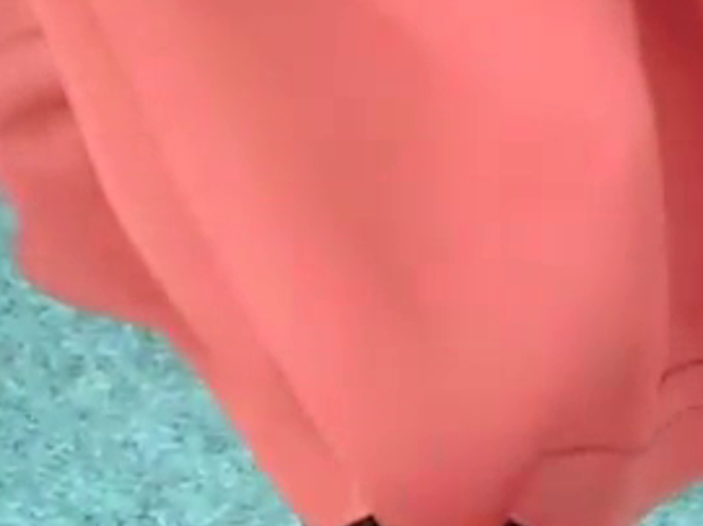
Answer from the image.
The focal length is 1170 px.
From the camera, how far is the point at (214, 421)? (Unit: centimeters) 17.4 centimeters.
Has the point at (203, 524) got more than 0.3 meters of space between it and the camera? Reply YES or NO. NO.
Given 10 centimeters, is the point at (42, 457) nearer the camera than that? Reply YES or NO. NO.
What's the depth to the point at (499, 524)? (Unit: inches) 5.2 inches.
